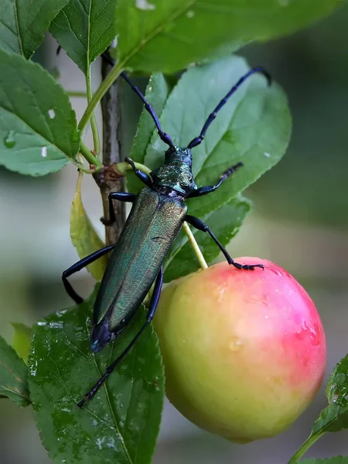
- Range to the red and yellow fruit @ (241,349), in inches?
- 3.9 in
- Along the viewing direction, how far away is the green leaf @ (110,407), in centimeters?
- 10.0 cm
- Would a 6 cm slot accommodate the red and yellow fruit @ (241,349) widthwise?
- Yes
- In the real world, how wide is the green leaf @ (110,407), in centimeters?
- 1.9 cm
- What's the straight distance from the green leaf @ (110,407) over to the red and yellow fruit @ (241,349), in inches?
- 0.8 in
